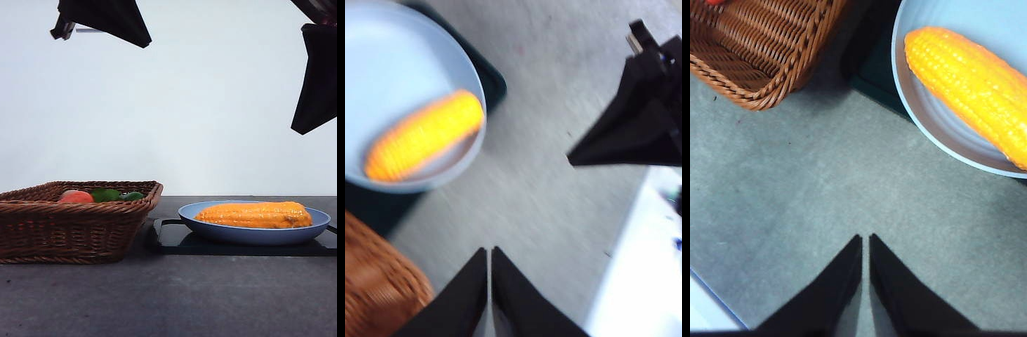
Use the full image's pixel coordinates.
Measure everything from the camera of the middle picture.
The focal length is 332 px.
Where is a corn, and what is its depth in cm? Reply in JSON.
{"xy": [424, 135], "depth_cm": 33.1}
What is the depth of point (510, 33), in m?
0.476
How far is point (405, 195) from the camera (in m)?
0.342
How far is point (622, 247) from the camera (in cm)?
43.8
